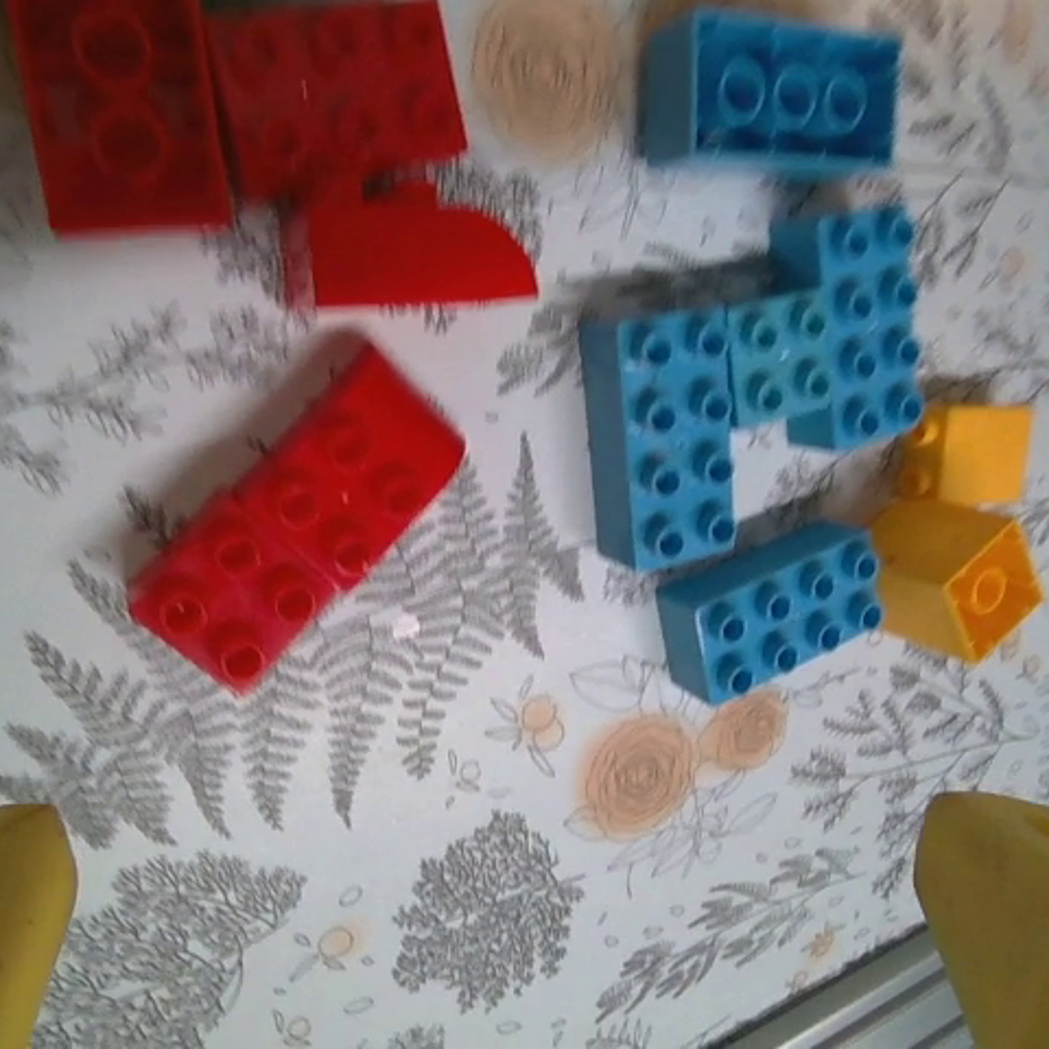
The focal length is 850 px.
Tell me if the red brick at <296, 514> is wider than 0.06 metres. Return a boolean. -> false
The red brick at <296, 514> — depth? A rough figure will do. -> 0.18 metres
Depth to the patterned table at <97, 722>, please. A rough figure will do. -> 0.19 metres
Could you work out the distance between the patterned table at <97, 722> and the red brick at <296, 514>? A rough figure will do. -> 0.07 metres
